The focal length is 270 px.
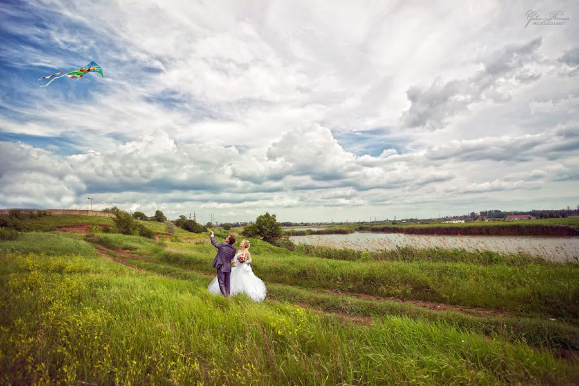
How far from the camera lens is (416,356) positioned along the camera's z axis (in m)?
3.56

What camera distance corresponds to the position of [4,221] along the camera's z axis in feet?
115

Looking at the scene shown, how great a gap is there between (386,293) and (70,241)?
25.5 m

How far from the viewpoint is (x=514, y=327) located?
244 inches

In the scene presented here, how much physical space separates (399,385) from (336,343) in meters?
1.18

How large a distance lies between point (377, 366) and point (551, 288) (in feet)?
28.7

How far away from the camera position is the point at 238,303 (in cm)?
699

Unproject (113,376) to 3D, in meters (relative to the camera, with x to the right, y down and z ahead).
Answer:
(-2.22, 2.31, 3.37)

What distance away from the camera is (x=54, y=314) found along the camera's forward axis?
455 centimetres

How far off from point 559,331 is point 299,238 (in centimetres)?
4039

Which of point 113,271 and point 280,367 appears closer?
point 280,367

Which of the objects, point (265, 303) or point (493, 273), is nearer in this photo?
point (265, 303)

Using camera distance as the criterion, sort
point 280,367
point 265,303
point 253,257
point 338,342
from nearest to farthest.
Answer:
point 280,367, point 338,342, point 265,303, point 253,257

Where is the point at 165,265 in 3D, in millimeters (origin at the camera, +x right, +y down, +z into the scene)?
(-8450, 4913, 18125)

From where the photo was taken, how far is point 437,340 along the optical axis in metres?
4.12

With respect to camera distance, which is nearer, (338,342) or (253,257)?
(338,342)

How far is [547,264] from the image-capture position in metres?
11.9

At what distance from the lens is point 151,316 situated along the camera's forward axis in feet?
17.2

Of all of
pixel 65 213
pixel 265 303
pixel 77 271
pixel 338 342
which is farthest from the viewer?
pixel 65 213

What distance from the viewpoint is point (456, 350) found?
12.3 feet

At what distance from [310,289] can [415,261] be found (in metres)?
6.95

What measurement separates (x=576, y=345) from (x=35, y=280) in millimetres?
12616

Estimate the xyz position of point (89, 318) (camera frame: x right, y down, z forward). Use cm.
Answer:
(-336, 211, 448)
